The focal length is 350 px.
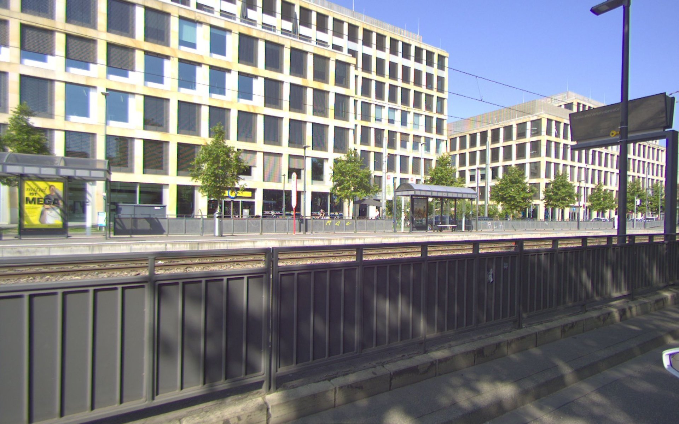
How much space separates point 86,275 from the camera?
8122mm

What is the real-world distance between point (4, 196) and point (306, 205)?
979 inches

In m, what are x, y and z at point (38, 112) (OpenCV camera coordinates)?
(-23.64, -7.67, 27.08)

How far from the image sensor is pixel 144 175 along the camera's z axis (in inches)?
1203

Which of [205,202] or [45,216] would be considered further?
[205,202]

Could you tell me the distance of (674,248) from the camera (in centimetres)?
635

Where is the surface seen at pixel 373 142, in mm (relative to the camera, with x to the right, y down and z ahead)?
(5131, -11276, 57005)

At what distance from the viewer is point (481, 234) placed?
65.8 ft

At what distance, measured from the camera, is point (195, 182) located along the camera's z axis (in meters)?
32.8

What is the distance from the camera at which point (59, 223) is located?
44.1 feet

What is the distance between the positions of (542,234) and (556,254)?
1528 cm

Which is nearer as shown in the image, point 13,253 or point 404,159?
point 13,253

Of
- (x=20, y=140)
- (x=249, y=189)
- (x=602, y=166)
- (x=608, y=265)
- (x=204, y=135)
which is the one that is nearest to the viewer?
(x=608, y=265)

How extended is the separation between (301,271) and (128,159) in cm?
3031

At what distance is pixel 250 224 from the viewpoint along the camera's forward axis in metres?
17.4

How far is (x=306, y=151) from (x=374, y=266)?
3289 centimetres

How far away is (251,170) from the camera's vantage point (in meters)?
35.8

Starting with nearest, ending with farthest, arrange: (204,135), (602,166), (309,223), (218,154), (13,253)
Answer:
1. (13,253)
2. (309,223)
3. (218,154)
4. (204,135)
5. (602,166)

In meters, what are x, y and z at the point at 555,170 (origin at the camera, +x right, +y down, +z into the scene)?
(32.78, -6.58, 53.51)

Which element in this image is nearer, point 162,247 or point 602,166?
point 162,247

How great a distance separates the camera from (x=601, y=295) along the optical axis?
16.1ft

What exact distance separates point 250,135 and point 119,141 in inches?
451

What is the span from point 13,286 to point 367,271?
22.0 feet
